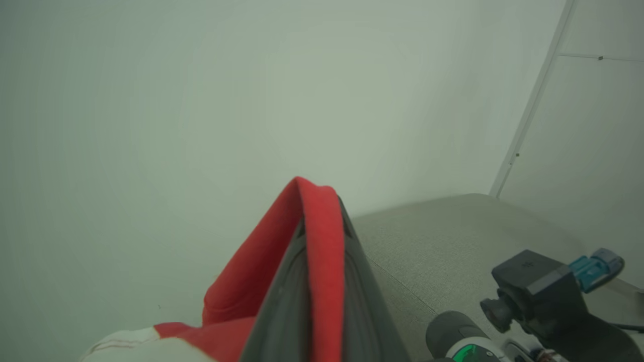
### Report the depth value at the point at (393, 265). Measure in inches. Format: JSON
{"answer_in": 21.9}

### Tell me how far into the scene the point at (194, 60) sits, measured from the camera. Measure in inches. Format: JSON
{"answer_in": 15.3}

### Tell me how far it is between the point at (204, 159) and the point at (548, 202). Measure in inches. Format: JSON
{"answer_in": 62.7}

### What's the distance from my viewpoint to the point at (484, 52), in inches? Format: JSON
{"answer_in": 35.8}

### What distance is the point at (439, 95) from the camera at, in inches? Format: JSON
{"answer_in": 32.9}

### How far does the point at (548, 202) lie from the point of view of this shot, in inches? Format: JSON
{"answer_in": 48.0}

